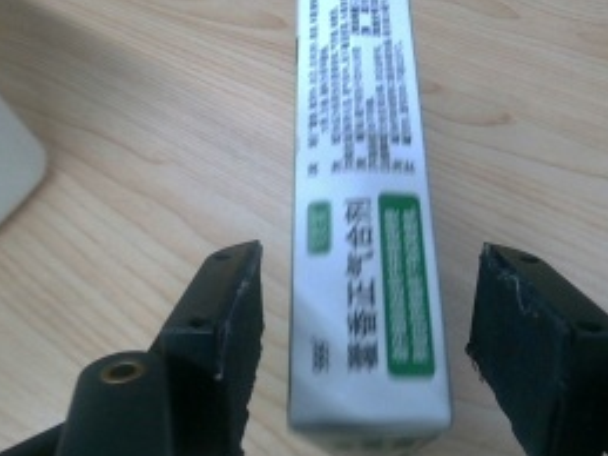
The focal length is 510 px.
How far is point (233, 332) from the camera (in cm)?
7.9
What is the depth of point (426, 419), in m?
0.086
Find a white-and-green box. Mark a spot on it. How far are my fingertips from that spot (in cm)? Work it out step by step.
Where the fingertips would meet: pixel (358, 290), depth: about 11.2 cm
White-and-green box: pixel (369, 393), depth: about 8.7 cm
Forward = object depth - fingertip depth = 8.7 - 11.2 = -2.5 cm
Right of the fingertips: about 0.0 cm
Down from the fingertips: about 1.6 cm
Straight-line distance = sqrt(forward^2 + right^2 + down^2) = sqrt((-2.5)^2 + 0.0^2 + 1.6^2) = 3.0 cm
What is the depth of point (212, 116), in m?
0.231
